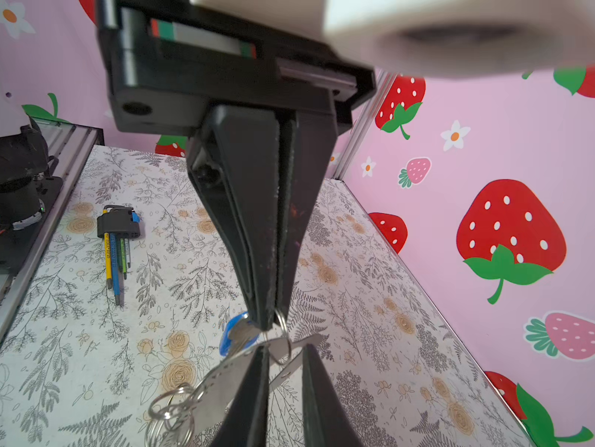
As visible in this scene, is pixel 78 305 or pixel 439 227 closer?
pixel 78 305

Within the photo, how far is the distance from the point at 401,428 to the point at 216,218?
0.413 m

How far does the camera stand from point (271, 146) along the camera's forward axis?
0.082 m

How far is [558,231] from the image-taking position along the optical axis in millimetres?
443

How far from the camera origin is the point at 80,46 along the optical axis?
0.487m

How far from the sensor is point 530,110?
47.8 cm

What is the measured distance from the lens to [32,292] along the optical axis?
0.307 meters

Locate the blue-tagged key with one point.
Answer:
(232,336)

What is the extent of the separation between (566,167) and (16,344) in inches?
31.86

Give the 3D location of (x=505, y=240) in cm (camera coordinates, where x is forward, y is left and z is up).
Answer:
(50.5, -40.0, -3.0)

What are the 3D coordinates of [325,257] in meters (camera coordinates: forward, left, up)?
(0.567, -0.061, -0.070)

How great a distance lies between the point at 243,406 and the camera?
0.066 metres

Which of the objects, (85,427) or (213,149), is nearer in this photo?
(213,149)

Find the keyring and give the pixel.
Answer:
(216,384)

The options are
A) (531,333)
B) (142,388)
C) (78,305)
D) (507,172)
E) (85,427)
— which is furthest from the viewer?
(507,172)

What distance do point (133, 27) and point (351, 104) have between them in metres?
0.089

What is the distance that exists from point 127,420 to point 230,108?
33.7 centimetres

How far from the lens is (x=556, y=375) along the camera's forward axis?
0.438 m

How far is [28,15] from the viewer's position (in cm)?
43.6
